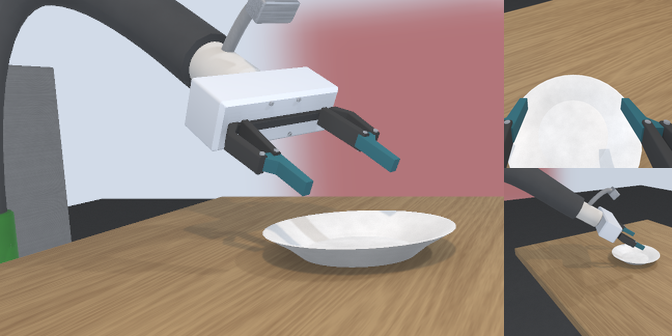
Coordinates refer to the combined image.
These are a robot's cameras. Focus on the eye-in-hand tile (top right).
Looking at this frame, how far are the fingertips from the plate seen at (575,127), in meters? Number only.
0.064
